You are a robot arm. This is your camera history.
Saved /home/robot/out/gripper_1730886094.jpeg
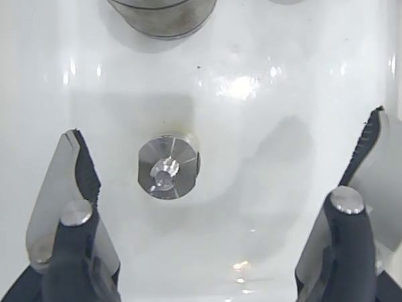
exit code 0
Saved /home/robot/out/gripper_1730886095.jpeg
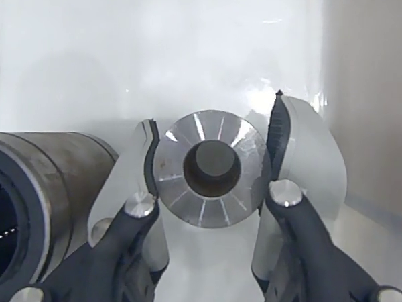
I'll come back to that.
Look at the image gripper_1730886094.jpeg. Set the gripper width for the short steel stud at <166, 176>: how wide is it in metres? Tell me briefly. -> The short steel stud at <166, 176> has a width of 0.024 metres.
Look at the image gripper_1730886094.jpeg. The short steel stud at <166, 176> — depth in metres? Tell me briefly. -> The camera sees the short steel stud at <166, 176> at a depth of 0.119 metres.
